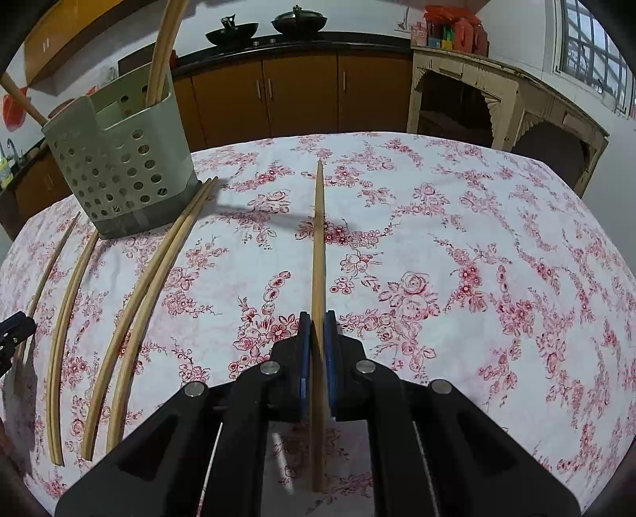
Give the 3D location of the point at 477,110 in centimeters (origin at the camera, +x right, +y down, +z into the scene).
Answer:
(85.5, -78.7, 92.0)

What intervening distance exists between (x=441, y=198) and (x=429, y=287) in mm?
109

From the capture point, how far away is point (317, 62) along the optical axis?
930mm

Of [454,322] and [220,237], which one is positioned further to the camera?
[220,237]

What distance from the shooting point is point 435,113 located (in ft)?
3.17

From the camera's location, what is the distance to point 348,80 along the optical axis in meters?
1.01

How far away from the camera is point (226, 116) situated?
1.09 metres

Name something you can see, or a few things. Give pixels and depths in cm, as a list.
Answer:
- worn cream sideboard [496,99]: 47.4 cm

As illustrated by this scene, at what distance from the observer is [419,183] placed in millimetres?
223

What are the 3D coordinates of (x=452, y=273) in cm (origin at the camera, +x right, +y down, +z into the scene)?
(9.2, 1.0, 15.0)

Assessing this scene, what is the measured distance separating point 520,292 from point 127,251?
12.85 inches

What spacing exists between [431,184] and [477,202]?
0.05m

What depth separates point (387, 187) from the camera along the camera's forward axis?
8.51 inches

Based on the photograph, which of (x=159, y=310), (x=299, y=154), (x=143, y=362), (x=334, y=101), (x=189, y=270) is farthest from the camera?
(x=334, y=101)

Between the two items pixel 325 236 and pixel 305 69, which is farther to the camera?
pixel 305 69

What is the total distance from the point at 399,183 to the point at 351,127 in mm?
1222

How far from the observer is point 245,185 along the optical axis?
22.2 centimetres

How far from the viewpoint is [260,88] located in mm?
1007
